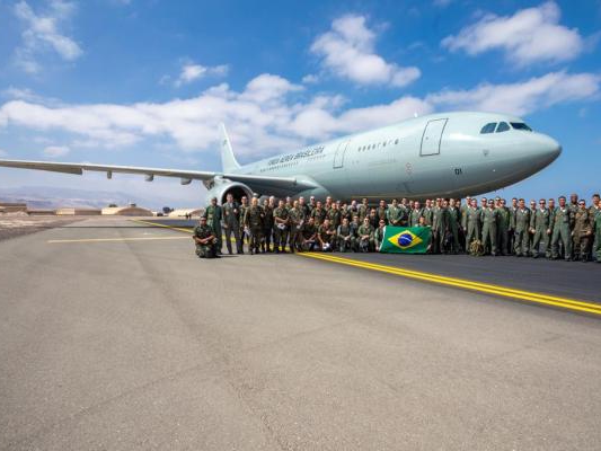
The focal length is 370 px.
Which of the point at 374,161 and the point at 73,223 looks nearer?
the point at 374,161

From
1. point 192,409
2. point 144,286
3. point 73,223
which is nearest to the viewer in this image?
point 192,409

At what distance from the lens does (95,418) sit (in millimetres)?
1966

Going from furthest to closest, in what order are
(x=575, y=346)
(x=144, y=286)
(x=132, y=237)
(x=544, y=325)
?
(x=132, y=237) > (x=144, y=286) > (x=544, y=325) > (x=575, y=346)

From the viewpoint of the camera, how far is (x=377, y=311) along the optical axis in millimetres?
4185

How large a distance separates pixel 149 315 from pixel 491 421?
337 cm

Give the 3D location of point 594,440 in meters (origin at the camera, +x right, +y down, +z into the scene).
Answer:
(1.41, 1.03, 1.79)

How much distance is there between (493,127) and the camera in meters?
10.9

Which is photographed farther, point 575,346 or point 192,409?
point 575,346

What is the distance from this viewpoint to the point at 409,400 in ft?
7.11

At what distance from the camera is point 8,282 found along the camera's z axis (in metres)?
5.82

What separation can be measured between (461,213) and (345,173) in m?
5.20

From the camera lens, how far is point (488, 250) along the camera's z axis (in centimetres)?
1192

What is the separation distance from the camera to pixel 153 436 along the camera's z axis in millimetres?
1818

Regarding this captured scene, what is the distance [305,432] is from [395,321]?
216 cm

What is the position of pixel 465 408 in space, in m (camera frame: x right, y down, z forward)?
(0.93, 1.03, 2.08)

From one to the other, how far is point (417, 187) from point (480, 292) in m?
8.04

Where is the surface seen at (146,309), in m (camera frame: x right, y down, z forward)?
(-1.81, 0.99, 4.24)

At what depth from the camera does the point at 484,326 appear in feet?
12.0

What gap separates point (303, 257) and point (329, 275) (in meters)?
2.97

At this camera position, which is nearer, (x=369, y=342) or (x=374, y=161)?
(x=369, y=342)

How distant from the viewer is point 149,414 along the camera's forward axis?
79.8 inches

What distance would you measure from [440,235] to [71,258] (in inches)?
399
